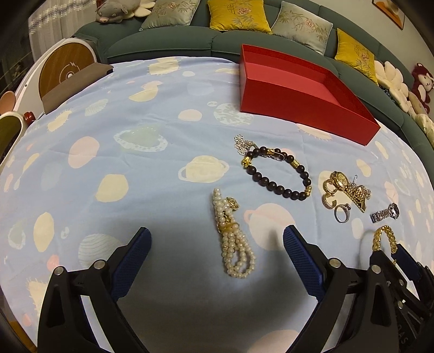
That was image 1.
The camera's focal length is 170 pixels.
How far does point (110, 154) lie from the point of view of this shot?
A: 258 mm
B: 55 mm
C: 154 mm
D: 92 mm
C
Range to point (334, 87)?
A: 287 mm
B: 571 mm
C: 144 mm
A
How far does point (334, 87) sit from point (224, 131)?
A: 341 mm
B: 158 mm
A
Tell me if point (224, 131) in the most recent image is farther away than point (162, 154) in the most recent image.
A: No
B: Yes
B
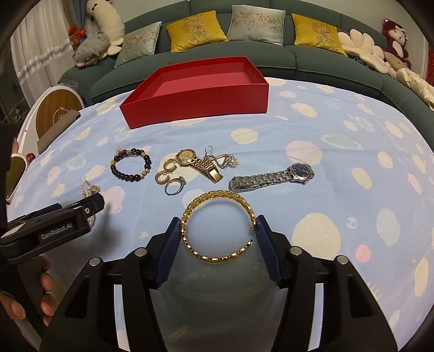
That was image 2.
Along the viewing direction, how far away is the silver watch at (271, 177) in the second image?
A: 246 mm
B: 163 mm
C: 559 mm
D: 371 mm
B
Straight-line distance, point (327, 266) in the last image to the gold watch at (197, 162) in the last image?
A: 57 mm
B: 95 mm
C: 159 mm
C
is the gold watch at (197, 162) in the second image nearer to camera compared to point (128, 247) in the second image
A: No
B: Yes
A
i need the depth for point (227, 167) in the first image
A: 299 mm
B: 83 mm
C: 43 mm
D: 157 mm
D
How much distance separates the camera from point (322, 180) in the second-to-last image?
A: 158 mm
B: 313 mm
A
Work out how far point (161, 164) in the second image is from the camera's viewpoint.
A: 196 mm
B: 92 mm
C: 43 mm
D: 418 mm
A
